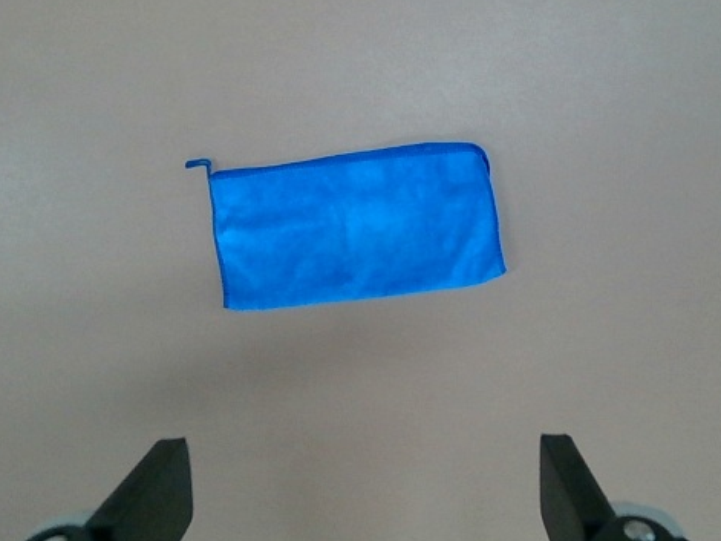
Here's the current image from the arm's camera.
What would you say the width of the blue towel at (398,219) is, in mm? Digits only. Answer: 152
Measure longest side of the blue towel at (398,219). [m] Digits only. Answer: 0.294
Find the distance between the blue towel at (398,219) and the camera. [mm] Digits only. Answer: 625
